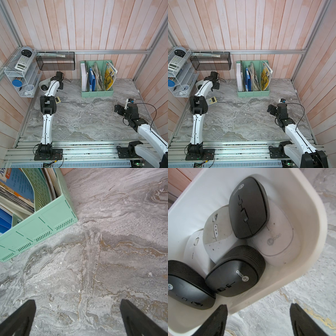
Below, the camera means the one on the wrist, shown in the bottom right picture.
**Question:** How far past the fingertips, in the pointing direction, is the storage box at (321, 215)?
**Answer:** 0.02m

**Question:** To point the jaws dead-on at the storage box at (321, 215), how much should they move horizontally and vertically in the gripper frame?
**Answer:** 0.05m right, 0.08m up

